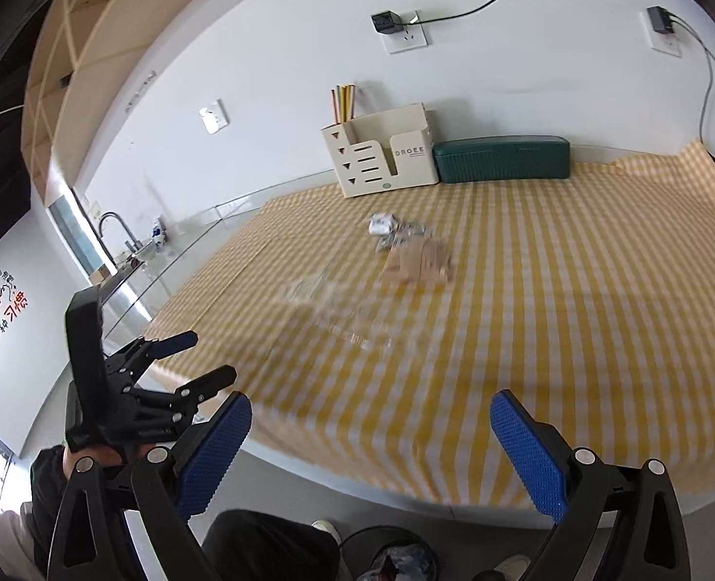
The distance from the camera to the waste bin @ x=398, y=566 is 20.8 inches.
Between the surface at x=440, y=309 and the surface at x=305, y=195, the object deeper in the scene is the surface at x=305, y=195.
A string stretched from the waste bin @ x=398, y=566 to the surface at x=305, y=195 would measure 39.9 inches.
